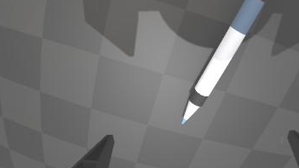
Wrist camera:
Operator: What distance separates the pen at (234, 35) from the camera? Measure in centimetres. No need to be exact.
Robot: 13 centimetres.
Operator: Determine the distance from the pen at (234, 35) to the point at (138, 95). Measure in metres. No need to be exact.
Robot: 0.08 metres.
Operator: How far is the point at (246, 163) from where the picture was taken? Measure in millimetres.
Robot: 191 millimetres.
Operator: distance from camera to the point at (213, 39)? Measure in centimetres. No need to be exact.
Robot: 14 centimetres.
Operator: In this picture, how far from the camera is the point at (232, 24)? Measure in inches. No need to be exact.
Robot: 5 inches.
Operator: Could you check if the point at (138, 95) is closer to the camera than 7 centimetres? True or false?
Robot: False.
